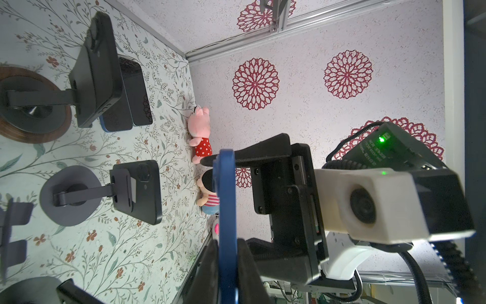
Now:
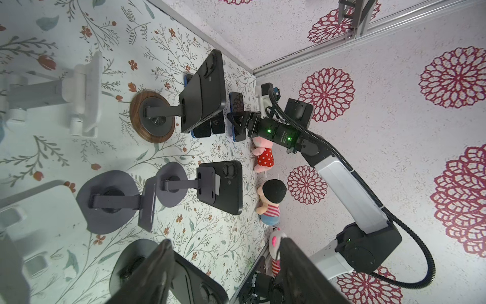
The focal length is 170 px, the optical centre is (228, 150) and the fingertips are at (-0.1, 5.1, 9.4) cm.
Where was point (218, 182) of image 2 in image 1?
[134, 187]
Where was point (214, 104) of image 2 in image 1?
[107, 88]
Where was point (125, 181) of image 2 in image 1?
out of view
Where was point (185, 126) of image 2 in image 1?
[81, 118]
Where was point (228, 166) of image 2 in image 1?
[142, 167]
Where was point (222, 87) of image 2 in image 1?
[115, 66]
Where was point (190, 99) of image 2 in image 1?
[81, 81]
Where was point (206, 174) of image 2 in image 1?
[120, 178]
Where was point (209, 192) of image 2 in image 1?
[126, 199]
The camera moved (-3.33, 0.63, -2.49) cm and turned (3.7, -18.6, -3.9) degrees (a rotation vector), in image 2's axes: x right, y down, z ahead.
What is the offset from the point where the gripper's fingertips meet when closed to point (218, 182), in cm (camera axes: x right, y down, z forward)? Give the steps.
Match in image 1: (134, 187)
Lens distortion: small
Corrected for the turn = (134, 187) rotated by (-3.7, 18.6, 3.9) degrees = (194, 190)
Parallax in x = 194 - 218 = -24 px
Pixels from centre = 194 - 228 = -34 px
Depth = (focal length * move right - pixels from centre * move ahead) / parallax = (170 * (-3.33) - (-34) * (-2.49)) / (-24) = (-566.1 - 84.66) / (-24) = -650.76 / (-24) = 27.1 cm
Right of the camera ≈ -1.6 cm
Down from the camera ≈ 4.7 cm
Offset = (right, down, depth) - fingertips = (-1.6, 4.7, 27.1) - (-0.1, 5.1, 9.4) = (-1.5, -0.4, 17.7) cm
If I closed now, would that point be between the fingertips? no
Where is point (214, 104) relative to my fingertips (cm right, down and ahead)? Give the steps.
Match in image 1: (107, 88)
Lens distortion: small
Corrected for the turn = (107, 88) rotated by (-3.7, 18.6, 3.9) degrees = (181, 103)
Parallax in x = 181 - 214 = -33 px
Pixels from centre = 181 - 228 = -47 px
Depth = (focal length * move right - pixels from centre * move ahead) / parallax = (170 * (-3.33) - (-47) * (-2.49)) / (-33) = (-566.1 - 117.03) / (-33) = -683.13 / (-33) = 20.7 cm
Right of the camera ≈ -1.7 cm
Down from the camera ≈ -5.3 cm
Offset = (right, down, depth) - fingertips = (-1.7, -5.3, 20.7) - (-0.1, 5.1, 9.4) = (-1.6, -10.4, 11.3) cm
If I closed now, would that point be between the fingertips? no
